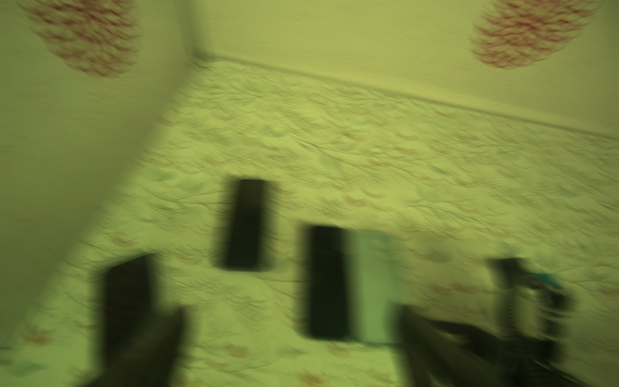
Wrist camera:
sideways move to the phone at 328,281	right: 5.5 centimeters
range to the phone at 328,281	31.0 centimeters
